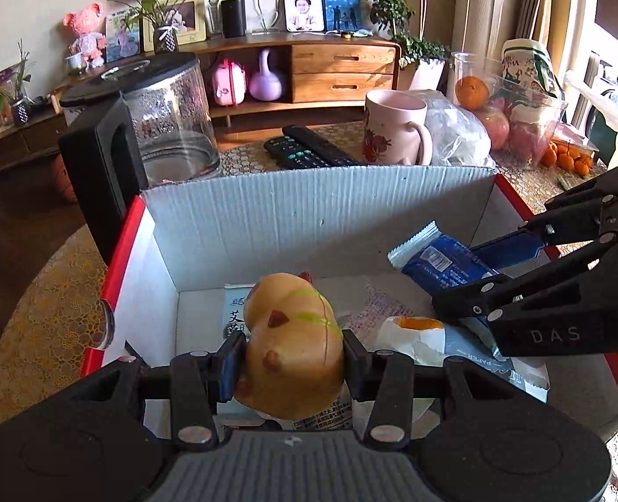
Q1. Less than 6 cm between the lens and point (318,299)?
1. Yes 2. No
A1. 2

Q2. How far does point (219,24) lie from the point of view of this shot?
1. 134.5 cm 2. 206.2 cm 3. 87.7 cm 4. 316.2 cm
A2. 1

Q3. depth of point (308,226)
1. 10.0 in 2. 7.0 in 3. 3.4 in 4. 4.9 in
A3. 1

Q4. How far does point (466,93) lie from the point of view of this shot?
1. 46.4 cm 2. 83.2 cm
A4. 1

